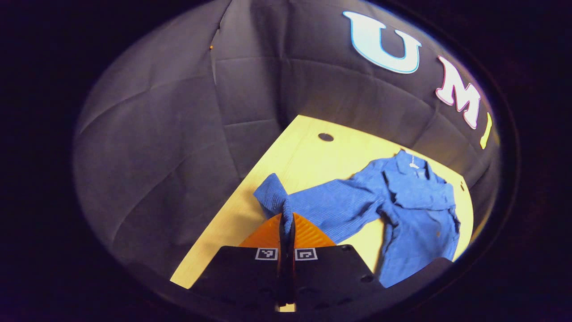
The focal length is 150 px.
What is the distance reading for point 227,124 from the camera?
59.8 cm

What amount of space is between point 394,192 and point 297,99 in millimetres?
514

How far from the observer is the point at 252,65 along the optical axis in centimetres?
43.5

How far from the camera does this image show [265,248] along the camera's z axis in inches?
2.96

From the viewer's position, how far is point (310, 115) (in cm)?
57.5

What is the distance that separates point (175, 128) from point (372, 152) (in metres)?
0.701

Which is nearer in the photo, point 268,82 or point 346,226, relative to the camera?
point 346,226

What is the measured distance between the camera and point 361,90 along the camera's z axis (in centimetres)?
40.4

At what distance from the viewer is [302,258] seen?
0.065m

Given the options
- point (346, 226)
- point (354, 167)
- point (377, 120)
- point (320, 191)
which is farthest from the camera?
point (377, 120)

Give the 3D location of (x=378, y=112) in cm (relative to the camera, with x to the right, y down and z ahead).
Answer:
(35.8, -23.1, 43.7)

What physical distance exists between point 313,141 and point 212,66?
1.750 feet

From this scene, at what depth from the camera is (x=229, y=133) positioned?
632 millimetres

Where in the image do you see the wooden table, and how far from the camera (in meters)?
[304, 152], 0.400 meters

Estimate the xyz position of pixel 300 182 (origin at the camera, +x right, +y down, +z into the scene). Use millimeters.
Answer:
(31, 45, 313)

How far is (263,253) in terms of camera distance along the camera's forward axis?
0.228 ft

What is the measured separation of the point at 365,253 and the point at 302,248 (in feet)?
0.644

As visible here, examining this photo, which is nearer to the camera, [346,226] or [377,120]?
[346,226]
